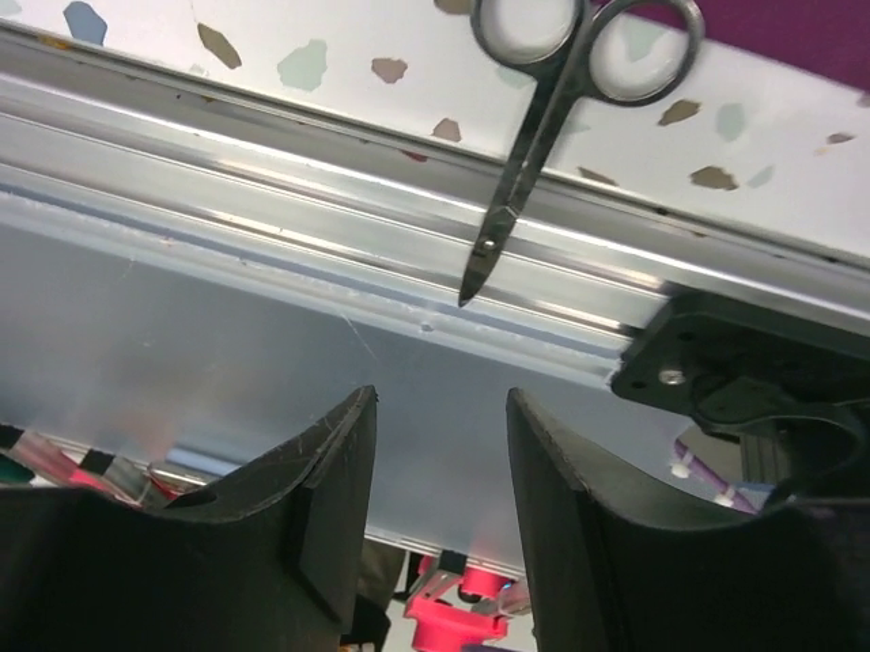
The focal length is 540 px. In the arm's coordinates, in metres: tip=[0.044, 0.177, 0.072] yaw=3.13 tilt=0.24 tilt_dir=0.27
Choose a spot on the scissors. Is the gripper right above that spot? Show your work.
Scissors: at (563, 75)
Where the gripper would land: (487, 233)
Offset right in the image ≈ 0.016 m
Offset up in the image ≈ 0.061 m
Image right, in the arm's axes = (cos(yaw), sin(yaw)) = (cos(3.13), sin(3.13)) = (-1.000, 0.012)
Image up, in the arm's axes = (-sin(yaw), cos(yaw)) = (-0.012, -1.000)
Move = offset right × image right + offset up × image up = 0.016 × (-1.000, 0.012) + 0.061 × (-0.012, -1.000) = (-0.017, -0.061) m
New position = tip + move = (0.044, 0.177) + (-0.017, -0.061) = (0.027, 0.116) m
Distance to move = √((-0.017)² + (-0.061)²) = 0.063 m
Lined up (within 0.02 m)? 0.063 ≥ 0.02, so no
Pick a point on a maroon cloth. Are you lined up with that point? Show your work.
Maroon cloth: at (820, 37)
Where the gripper would land: (487, 233)
Offset right in the image ≈ 0.069 m
Offset up in the image ≈ 0.076 m
Image right, in the arm's axes = (cos(yaw), sin(yaw)) = (cos(3.13), sin(3.13)) = (-1.000, 0.012)
Image up, in the arm's axes = (-sin(yaw), cos(yaw)) = (-0.012, -1.000)
Move = offset right × image right + offset up × image up = 0.069 × (-1.000, 0.012) + 0.076 × (-0.012, -1.000) = (-0.070, -0.075) m
New position = tip + move = (0.044, 0.177) + (-0.070, -0.075) = (-0.026, 0.102) m
Distance to move = √((-0.070)² + (-0.075)²) = 0.103 m
Lined up (within 0.02 m)? 0.103 ≥ 0.02, so no
